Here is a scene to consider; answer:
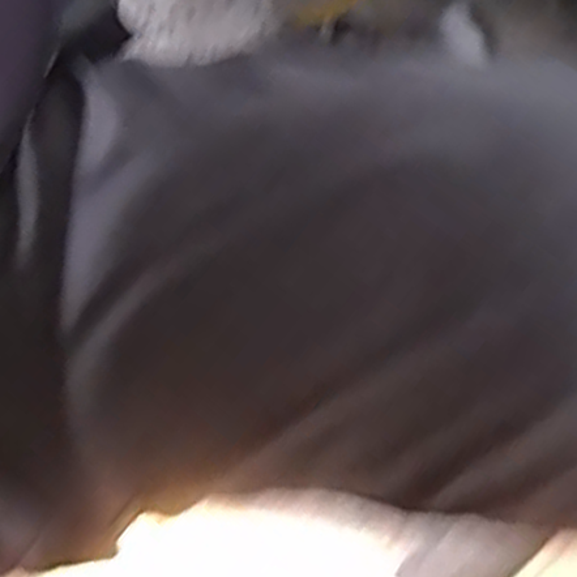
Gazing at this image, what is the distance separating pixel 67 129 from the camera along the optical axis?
362 mm

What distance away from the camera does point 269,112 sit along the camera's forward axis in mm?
340

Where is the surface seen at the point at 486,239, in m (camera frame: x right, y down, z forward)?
(0.055, -0.015, 0.279)

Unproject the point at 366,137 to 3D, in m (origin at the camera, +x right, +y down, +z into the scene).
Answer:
(0.024, -0.048, 0.306)

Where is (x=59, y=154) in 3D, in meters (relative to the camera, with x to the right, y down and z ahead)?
(-0.087, -0.051, 0.358)

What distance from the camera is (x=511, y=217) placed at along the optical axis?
0.922 feet

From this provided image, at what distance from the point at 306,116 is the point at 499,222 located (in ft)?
0.265

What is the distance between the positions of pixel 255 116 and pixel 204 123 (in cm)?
1.9

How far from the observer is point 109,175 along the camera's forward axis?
326 mm

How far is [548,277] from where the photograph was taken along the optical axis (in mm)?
275

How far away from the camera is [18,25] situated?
0.345 m

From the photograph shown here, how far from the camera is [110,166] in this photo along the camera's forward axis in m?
0.330

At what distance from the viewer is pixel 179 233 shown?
0.310m

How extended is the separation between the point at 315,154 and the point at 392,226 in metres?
0.036

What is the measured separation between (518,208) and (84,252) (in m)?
0.138

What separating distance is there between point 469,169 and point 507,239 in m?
0.026

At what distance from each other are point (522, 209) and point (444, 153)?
1.17 inches

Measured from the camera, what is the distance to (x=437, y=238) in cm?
28.4
